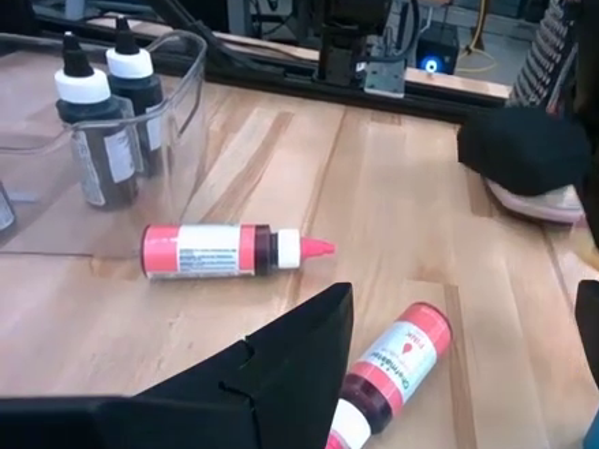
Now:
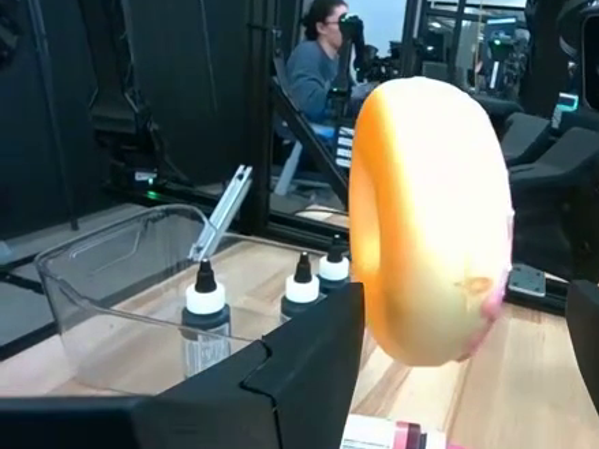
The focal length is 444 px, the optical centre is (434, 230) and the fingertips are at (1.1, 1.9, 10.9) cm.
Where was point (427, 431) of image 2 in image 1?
[279, 230]
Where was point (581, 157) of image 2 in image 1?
out of view
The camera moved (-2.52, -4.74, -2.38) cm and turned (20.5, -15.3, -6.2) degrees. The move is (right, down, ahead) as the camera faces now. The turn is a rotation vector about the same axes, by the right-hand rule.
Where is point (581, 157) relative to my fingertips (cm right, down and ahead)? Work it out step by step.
Same point in image 1: out of view, so can't triangulate
Depth by eye ~ 16.1 cm
Right of the camera = (x - centre x) * depth / focal length = (581 - 434) * 16.1 / 444 = 5.3 cm
Down from the camera = (y - centre y) * depth / focal length = (157 - 230) * 16.1 / 444 = -2.6 cm
From the fingertips = (right, down, depth) - fingertips = (5.3, -2.6, 16.1) - (1.1, 1.9, 10.9) = (4.2, -4.5, 5.2) cm
Between the fingers? no
